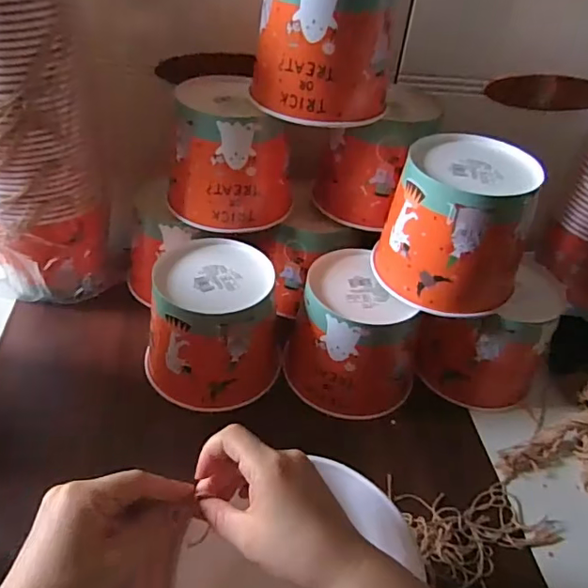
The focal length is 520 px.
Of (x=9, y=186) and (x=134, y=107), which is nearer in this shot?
(x=9, y=186)

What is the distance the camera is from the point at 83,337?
0.65 metres

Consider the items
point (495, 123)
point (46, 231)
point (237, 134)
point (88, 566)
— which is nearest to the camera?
point (88, 566)

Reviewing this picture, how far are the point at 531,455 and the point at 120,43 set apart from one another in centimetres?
103.1

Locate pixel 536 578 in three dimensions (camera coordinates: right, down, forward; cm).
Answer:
(23.0, 26.9, 49.5)

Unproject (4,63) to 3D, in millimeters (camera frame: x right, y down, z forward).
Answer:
(-278, -221, 502)

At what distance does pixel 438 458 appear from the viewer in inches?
22.90

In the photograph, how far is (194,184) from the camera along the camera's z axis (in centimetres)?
60.9

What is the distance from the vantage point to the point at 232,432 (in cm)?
32.7

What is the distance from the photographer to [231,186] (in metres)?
0.60

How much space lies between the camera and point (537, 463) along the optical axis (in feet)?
1.90

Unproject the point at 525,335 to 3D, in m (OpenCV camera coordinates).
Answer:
(0.253, 0.046, 0.572)

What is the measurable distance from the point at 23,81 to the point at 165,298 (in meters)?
0.25

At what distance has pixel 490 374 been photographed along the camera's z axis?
0.61 meters

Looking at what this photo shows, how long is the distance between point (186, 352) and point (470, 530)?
1.110ft

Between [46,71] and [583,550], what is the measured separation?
2.333ft

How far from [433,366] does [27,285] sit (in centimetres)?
52.8

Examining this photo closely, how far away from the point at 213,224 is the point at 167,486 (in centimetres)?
36.4

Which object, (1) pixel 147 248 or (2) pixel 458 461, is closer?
(2) pixel 458 461

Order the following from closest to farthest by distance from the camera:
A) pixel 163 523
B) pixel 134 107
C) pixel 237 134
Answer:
pixel 163 523 < pixel 237 134 < pixel 134 107

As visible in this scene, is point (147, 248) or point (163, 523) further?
point (147, 248)

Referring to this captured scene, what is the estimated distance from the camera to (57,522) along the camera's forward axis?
290 mm

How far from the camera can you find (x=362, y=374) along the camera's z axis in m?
0.57
